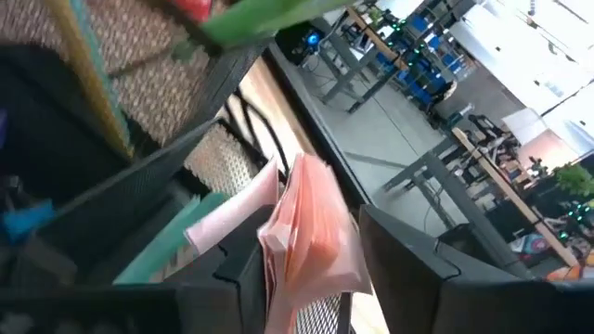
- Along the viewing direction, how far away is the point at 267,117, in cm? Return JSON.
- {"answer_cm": 30.3}
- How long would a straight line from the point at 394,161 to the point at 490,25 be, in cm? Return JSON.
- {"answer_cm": 281.6}
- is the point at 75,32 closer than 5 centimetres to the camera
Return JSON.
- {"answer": false}
